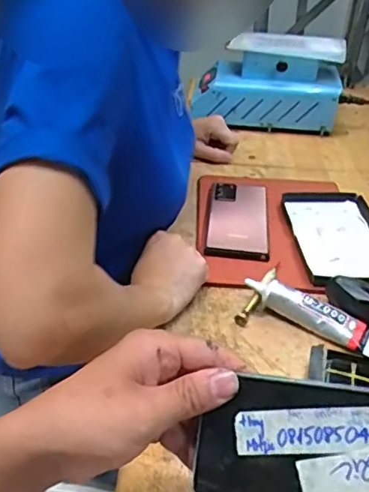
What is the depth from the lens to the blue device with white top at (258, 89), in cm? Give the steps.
Edge pixels: (200, 79), (342, 91)
Actual size parallel to the image plane ~ 24.3 cm
Size in the image = sqrt((342 - 200)**2 + (91 - 79)**2) = 143 px
Focal length ~ 560 px
Distance = focal length * actual size / size in the image = 560 * 24.3 / 143 = 95.2 cm
